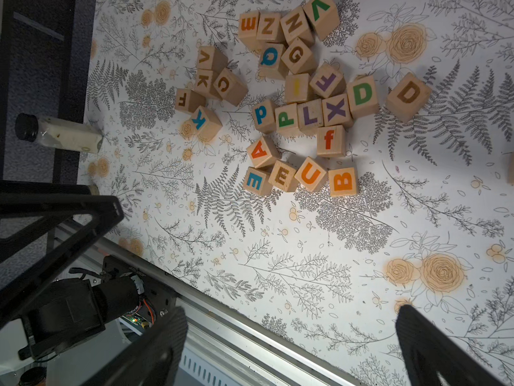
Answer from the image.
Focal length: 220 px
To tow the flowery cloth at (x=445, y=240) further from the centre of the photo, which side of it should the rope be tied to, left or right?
right
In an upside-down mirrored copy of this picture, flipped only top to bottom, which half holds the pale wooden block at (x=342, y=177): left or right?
right
